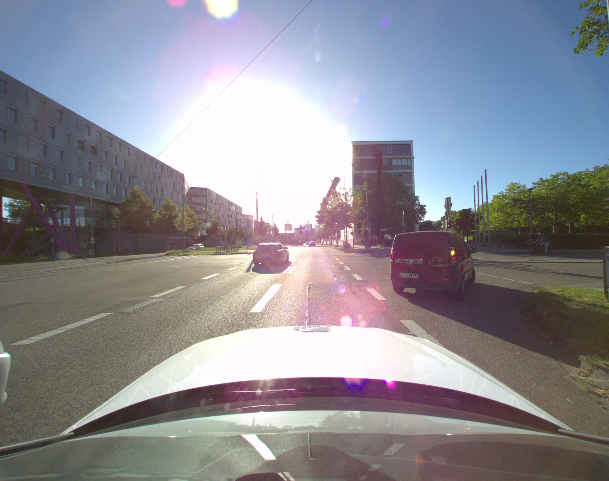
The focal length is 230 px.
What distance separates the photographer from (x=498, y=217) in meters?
52.5

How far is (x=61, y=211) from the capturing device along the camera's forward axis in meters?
46.6

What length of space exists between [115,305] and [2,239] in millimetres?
67303

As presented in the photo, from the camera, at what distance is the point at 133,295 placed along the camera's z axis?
6.78 metres

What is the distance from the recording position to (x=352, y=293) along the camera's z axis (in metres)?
6.66

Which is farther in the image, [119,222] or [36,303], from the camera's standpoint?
[119,222]

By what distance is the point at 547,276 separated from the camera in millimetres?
9010

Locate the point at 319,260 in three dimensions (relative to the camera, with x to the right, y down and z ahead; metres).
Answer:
(0.86, 1.63, 17.55)

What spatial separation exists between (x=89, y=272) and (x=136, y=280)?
5735 millimetres

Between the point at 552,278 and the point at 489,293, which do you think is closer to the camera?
the point at 489,293

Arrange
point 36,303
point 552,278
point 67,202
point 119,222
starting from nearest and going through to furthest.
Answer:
point 36,303 → point 552,278 → point 119,222 → point 67,202

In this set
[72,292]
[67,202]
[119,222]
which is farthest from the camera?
[67,202]

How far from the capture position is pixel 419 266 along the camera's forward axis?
5.25m

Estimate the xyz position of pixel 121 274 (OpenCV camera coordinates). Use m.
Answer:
(-9.19, 1.72, 11.18)

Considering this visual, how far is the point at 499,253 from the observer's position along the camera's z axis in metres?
20.9

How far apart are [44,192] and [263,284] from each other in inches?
2373

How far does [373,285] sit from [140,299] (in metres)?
6.96

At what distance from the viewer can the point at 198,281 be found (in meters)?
9.02

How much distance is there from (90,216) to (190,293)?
6290cm

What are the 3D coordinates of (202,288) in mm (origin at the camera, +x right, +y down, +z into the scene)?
(-3615, 1641, 7732)

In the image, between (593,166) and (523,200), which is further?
(593,166)

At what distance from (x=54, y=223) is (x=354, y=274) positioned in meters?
62.0

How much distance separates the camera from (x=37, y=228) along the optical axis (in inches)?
2240
